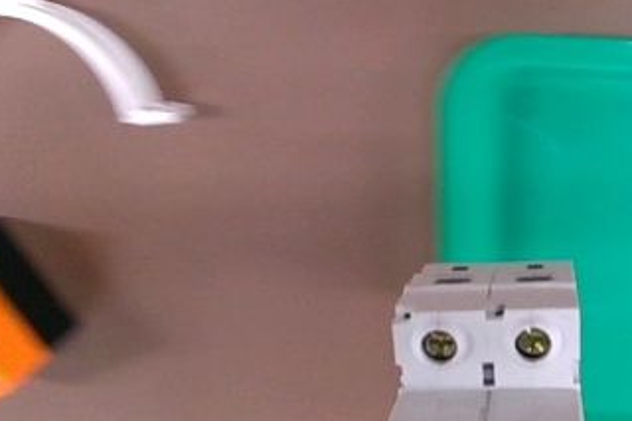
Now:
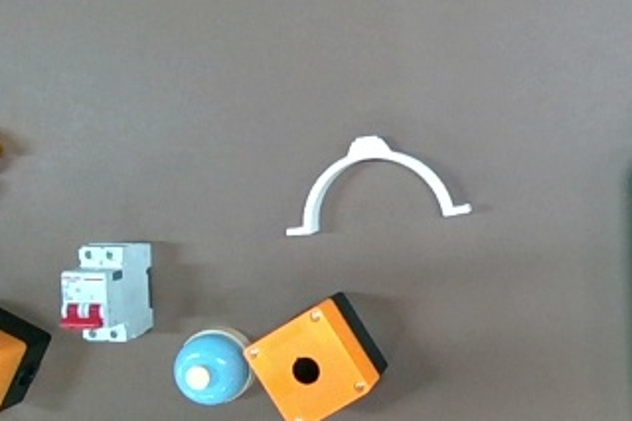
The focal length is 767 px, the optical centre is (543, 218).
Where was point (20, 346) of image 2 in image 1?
out of view
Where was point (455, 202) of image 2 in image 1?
[162, 96]
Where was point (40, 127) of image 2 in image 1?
out of view
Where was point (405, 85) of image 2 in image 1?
out of view
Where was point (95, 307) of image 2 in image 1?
out of view
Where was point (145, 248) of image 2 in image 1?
out of view
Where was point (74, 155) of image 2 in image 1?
out of view
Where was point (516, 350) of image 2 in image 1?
[269, 323]
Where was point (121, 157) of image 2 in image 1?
out of view
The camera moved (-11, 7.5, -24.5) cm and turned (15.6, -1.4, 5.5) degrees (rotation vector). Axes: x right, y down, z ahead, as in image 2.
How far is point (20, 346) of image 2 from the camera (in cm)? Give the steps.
Same point in image 1: out of view, so can't triangulate
Depth by eye ≈ 62.3 cm
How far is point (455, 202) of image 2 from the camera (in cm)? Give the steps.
Same point in image 1: (162, 96)
Lens distortion: small
Without the rotation = (162, 96) rotated by (-15.6, 1.4, -5.5) degrees = (185, 342)
Disparity in x = 185 - 455 = -270 px
Pixels from centre = 185 - 543 = -358 px
Depth = (focal length · move right - pixels from centre · move ahead) / disparity = (767 · (-11) - (-358) · (-24.5)) / (-270) = (-8437 - 8771) / (-270) = -17208 / (-270) = 63.7 cm
